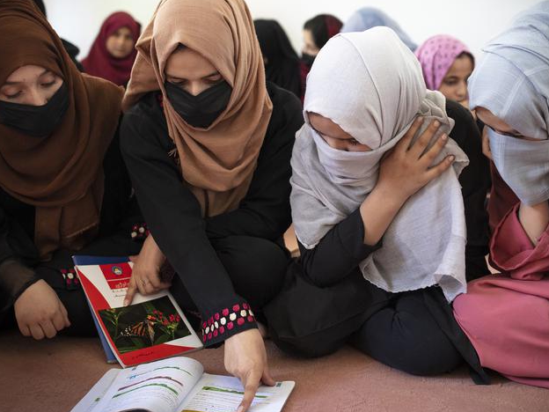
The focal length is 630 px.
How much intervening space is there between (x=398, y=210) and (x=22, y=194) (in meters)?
0.95

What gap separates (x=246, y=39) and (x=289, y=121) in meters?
0.26

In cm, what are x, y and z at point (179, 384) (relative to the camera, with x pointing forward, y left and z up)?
(125, 18, -35)

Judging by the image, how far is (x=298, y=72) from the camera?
3953mm

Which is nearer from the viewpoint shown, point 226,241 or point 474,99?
point 474,99

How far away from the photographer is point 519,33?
126 cm

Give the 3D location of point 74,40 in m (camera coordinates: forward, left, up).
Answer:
(4.53, 1.41, 1.17)

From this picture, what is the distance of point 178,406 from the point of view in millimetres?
1217

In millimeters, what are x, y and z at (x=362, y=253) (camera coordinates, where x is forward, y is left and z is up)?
(1401, -198, -105)

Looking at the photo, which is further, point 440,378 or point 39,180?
point 39,180

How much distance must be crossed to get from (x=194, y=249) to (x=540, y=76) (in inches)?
32.2

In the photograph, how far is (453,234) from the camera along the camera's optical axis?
1370 millimetres

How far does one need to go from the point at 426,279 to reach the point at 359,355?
0.26 m

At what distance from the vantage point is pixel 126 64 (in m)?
4.23

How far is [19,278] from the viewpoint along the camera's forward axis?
1546 millimetres

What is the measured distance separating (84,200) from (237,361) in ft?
2.34

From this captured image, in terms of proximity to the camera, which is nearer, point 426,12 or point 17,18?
point 17,18

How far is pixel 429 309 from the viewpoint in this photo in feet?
4.70

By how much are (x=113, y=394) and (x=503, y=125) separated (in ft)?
3.12

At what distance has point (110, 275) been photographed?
1602mm

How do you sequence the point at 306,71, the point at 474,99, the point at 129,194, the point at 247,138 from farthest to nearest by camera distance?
the point at 306,71 → the point at 129,194 → the point at 247,138 → the point at 474,99

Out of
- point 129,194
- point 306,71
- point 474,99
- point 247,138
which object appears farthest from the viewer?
point 306,71

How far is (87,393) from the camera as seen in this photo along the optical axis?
4.36 ft
